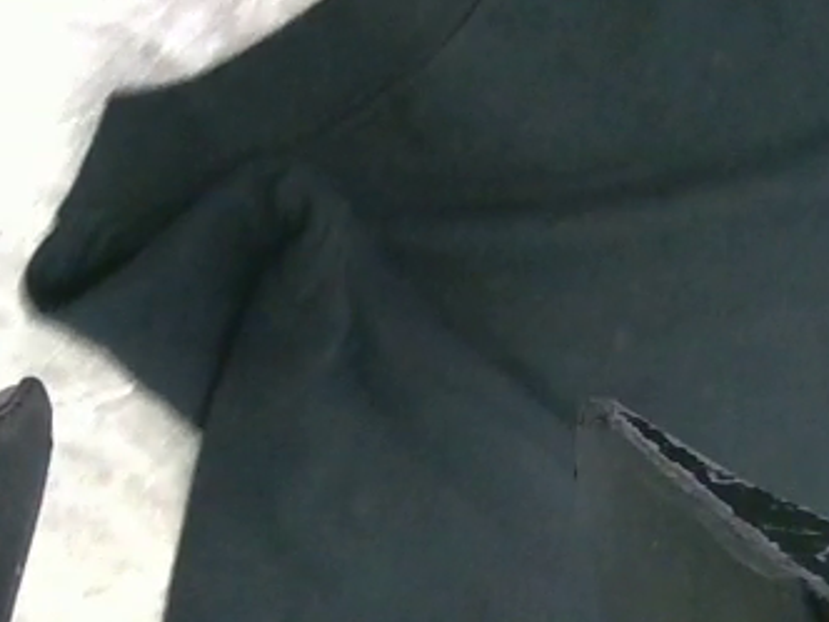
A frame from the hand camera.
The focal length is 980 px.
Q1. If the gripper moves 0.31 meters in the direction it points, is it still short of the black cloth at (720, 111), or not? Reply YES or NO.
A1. NO

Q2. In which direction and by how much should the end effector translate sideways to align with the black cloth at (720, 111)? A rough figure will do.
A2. Right 0.10 meters

